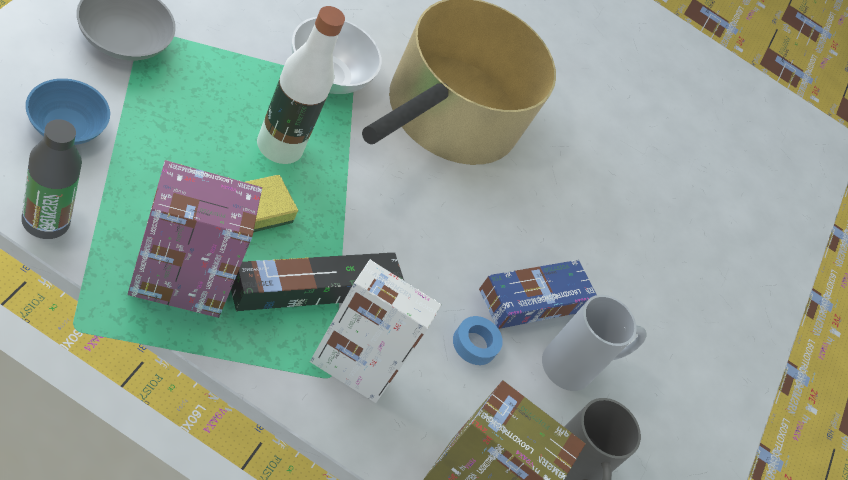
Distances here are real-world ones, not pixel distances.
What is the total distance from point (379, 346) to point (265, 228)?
24.3 cm

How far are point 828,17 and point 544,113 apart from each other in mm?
2455

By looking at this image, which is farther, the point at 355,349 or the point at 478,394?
the point at 478,394

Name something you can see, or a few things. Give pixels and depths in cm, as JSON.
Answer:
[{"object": "pot", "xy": [476, 70], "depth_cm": 163.7}]

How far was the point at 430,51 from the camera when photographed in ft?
5.279

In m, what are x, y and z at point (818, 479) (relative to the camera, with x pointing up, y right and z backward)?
(-0.549, 0.904, -2.609)

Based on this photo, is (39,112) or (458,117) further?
(458,117)

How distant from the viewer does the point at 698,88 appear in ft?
5.913

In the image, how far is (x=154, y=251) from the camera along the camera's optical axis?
1170 millimetres

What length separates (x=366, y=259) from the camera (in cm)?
132.9

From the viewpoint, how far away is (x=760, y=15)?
11.827ft

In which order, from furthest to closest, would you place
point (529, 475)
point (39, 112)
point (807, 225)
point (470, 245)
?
point (807, 225) → point (470, 245) → point (39, 112) → point (529, 475)

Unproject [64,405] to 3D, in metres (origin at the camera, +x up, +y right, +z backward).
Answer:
(-0.083, -0.181, -0.572)

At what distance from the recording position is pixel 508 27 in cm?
157.4

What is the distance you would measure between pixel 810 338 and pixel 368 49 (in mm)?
1762

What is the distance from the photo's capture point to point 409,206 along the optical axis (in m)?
1.453

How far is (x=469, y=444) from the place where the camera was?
115.0 cm

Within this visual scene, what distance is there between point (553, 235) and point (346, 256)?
32.5 centimetres
